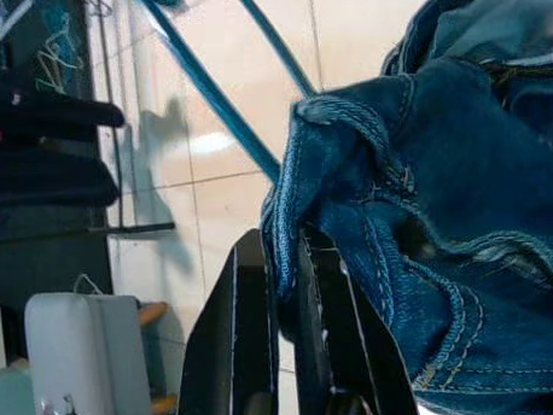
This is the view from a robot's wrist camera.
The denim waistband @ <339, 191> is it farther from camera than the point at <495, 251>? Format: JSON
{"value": false}

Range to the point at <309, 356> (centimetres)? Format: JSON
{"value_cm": 8.0}

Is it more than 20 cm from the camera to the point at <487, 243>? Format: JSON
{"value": false}

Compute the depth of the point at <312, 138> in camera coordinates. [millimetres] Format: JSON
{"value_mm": 109}

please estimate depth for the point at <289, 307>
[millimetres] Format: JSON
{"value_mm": 93}

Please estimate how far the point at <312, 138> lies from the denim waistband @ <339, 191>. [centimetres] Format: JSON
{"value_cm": 1.6}

